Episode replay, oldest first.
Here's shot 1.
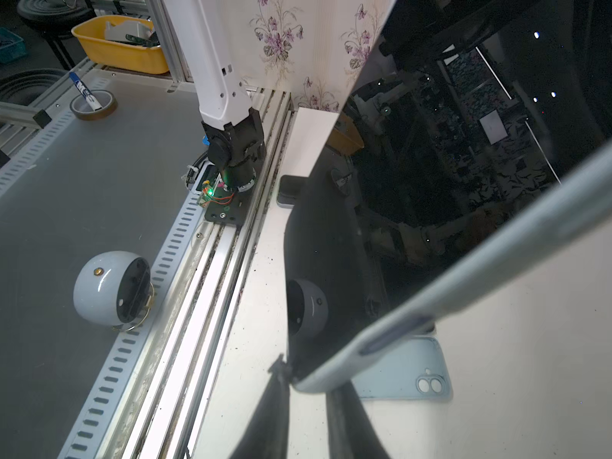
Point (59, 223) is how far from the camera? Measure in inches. 17.6 inches.
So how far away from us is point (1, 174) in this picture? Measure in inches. 19.5 inches.
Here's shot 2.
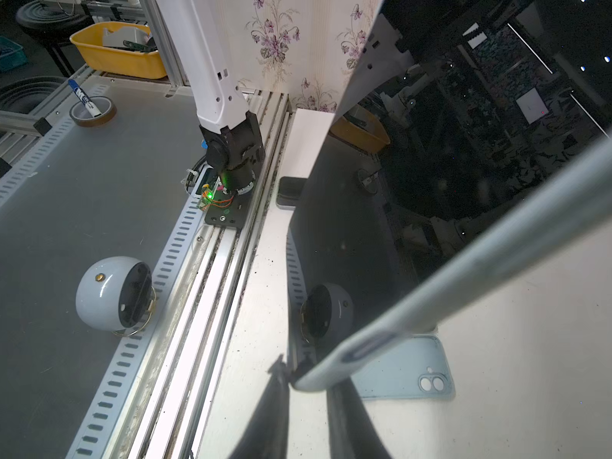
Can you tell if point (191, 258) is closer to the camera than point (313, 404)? No.
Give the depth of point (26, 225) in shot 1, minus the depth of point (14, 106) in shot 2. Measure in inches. -15.8 inches.
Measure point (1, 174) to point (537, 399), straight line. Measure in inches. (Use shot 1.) 38.1 inches.
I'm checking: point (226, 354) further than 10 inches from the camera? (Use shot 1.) Yes.
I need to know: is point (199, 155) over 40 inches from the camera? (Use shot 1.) No.
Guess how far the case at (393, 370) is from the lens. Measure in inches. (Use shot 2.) 14.2 inches.
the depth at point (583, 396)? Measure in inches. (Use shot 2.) 14.0 inches.
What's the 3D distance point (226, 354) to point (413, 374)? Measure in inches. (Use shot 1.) 10.3 inches.
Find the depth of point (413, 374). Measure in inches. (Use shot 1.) 14.2 inches.
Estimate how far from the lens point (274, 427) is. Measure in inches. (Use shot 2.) 2.5 inches.
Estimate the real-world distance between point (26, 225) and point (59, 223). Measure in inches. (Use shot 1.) 2.0 inches.
